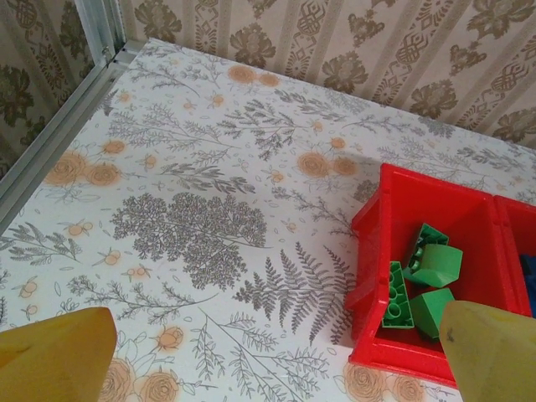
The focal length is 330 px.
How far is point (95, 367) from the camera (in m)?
0.086
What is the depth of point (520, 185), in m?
0.459
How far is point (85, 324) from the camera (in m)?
0.082
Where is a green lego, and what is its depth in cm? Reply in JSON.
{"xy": [429, 305], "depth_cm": 30.1}
